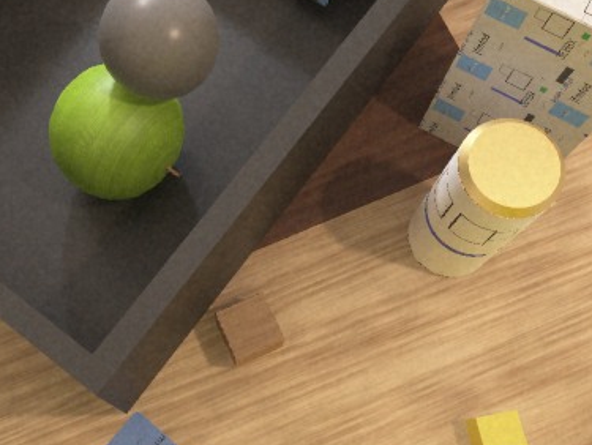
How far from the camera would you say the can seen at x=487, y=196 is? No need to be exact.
42cm
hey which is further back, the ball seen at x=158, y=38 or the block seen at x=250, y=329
the block
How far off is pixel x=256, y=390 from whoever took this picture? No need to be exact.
52cm
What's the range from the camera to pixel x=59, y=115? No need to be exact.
48cm
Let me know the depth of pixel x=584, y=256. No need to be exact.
56cm
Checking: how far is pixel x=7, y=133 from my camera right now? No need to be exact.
55cm
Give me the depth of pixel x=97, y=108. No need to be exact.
47cm
